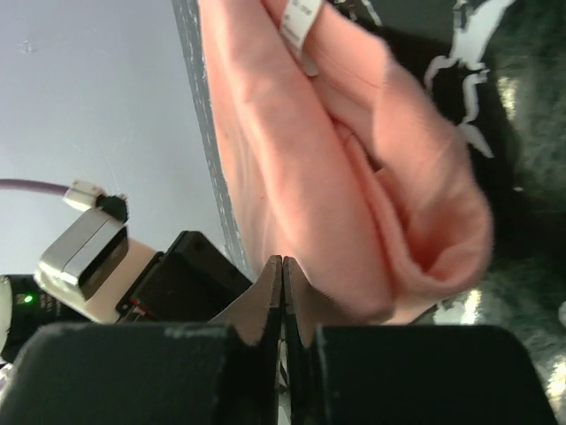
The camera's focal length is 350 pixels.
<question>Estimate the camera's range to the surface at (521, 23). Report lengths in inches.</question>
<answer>About 3.0 inches.</answer>
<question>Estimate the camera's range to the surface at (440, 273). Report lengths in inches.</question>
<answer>About 3.9 inches.</answer>
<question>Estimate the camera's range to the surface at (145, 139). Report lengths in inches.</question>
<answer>About 30.4 inches.</answer>
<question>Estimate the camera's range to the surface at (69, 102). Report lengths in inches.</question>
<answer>About 27.4 inches.</answer>
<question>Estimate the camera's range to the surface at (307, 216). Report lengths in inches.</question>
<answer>About 4.5 inches.</answer>
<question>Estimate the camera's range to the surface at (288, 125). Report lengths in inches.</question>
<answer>About 5.2 inches.</answer>
